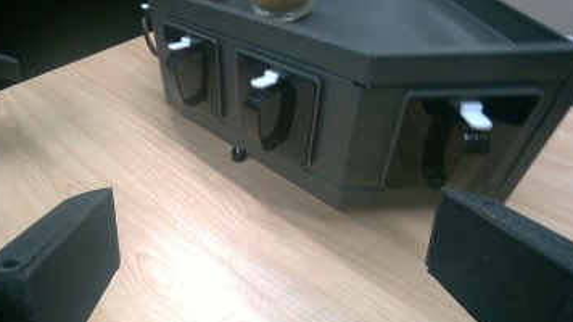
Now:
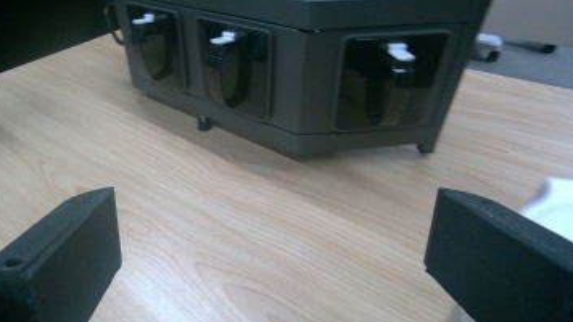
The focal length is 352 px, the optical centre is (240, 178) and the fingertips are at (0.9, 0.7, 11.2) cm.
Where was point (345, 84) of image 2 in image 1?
[401, 143]
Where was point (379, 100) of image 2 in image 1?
[439, 157]
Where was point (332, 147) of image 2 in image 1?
[379, 202]
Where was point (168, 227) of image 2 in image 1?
[192, 282]
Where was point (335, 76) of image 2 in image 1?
[391, 135]
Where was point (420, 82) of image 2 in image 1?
[496, 146]
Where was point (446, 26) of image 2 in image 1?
[538, 86]
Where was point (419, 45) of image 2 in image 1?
[499, 106]
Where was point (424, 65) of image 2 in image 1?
[502, 128]
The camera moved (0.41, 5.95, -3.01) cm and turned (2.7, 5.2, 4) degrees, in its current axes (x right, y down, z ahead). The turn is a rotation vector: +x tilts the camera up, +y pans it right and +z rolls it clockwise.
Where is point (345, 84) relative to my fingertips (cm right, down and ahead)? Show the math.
Same point in image 1: (401, 143)
Lens distortion: small
Without the rotation = (401, 143) rotated by (-2.7, -5.2, -4) degrees = (361, 151)
Parallax in y = 151 − 84 = 67 px
Pixels from centre = 151 − 178 = -27 px
Depth = (focal length × move down − pixels from centre × move ahead) ÷ parallax = (352 × 5.95 − (-27) × (-3.01)) ÷ 67 = (2094.4 − 81.27) ÷ 67 = 2013.13 ÷ 67 = 30.0 cm
Right of the camera = (x − centre x) × depth ÷ focal length = (345 − 240) × 30.0 ÷ 352 = 8.9 cm
Down from the camera = (y − centre y) × depth ÷ focal length = (84 − 178) × 30.0 ÷ 352 = -8.0 cm
From the fingertips = (right, down, depth) − fingertips = (8.9, -8.0, 30.0) − (0.9, 0.7, 11.2) = (8.0, -8.7, 18.8) cm
Would the fingertips close on that exact spot? no
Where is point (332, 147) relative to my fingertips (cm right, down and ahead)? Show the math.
Same point in image 1: (379, 202)
Lens distortion: small
Without the rotation = (379, 202) rotated by (-2.7, -5.2, -4) degrees = (346, 209)
Parallax in y = 209 − 147 = 62 px
Pixels from centre = 209 − 178 = 31 px
Depth = (focal length × move down − pixels from centre × move ahead) ÷ parallax = (352 × 5.95 − 31 × (-3.01)) ÷ 62 = (2094.4 − (-93.31)) ÷ 62 = 2187.71 ÷ 62 = 35.3 cm
Right of the camera = (x − centre x) × depth ÷ focal length = (332 − 240) × 35.3 ÷ 352 = 9.2 cm
Down from the camera = (y − centre y) × depth ÷ focal length = (147 − 178) × 35.3 ÷ 352 = -3.1 cm
From the fingertips = (right, down, depth) − fingertips = (9.2, -3.1, 35.3) − (0.9, 0.7, 11.2) = (8.3, -3.8, 24.1) cm
Would the fingertips close on that exact spot? no
